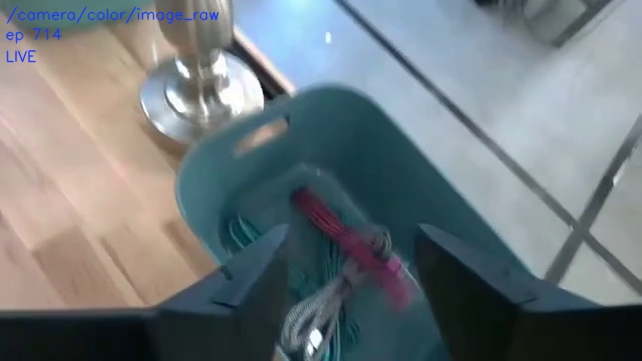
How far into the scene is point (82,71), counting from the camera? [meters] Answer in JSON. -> {"result_m": 0.36}
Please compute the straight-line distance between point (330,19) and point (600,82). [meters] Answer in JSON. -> {"result_m": 2.03}
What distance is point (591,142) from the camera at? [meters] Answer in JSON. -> {"result_m": 2.02}
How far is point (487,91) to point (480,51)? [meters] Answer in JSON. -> {"result_m": 0.35}
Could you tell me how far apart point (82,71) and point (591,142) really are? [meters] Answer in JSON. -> {"result_m": 2.55}
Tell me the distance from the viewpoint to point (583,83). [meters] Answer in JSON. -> {"result_m": 2.27}
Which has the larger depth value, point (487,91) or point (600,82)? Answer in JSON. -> {"result": "point (600,82)"}
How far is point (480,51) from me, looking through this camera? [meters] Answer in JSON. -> {"result_m": 2.10}
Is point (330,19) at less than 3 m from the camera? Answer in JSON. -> {"result": true}
